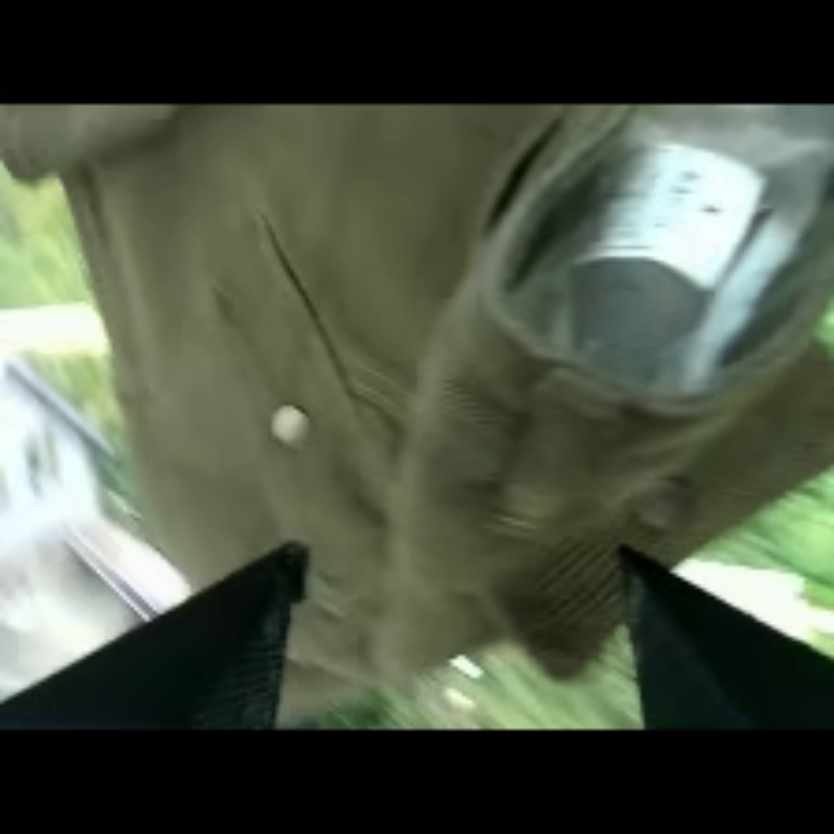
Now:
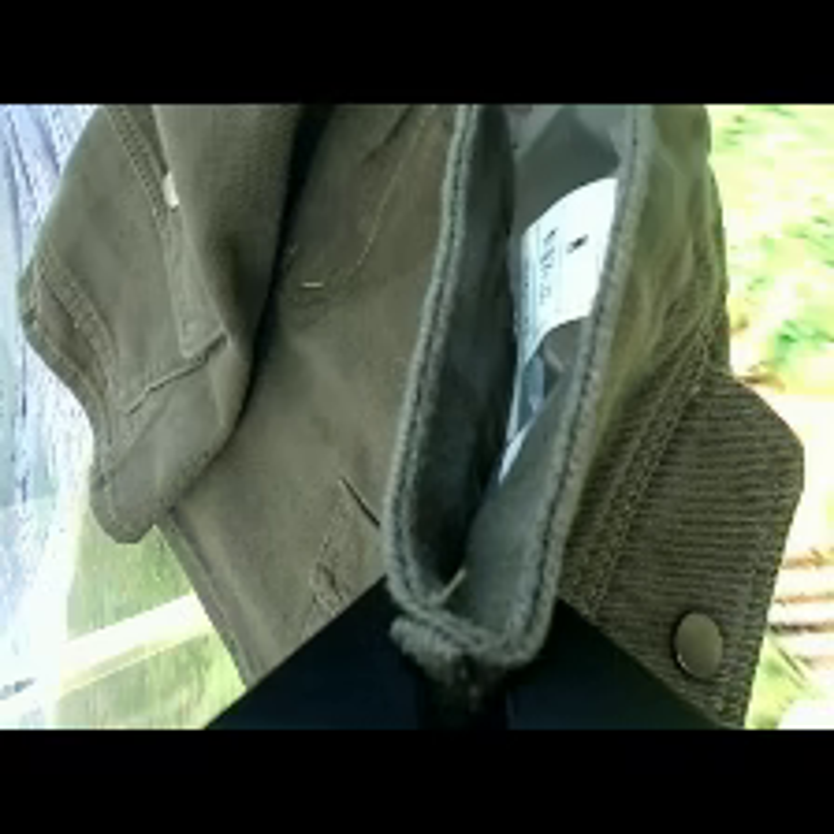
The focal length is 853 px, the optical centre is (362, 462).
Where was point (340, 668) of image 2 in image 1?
on the gripper
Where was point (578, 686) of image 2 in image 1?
on the gripper
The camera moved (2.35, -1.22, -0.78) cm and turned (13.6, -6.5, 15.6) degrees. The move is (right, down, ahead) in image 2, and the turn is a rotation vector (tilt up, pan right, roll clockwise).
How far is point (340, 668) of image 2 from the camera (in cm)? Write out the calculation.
In image 1: it moves with the camera, so can't triangulate
Estimated depth ≈ 11.2 cm
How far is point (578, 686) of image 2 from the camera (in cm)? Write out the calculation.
In image 1: it moves with the camera, so can't triangulate
Estimated depth ≈ 10.7 cm
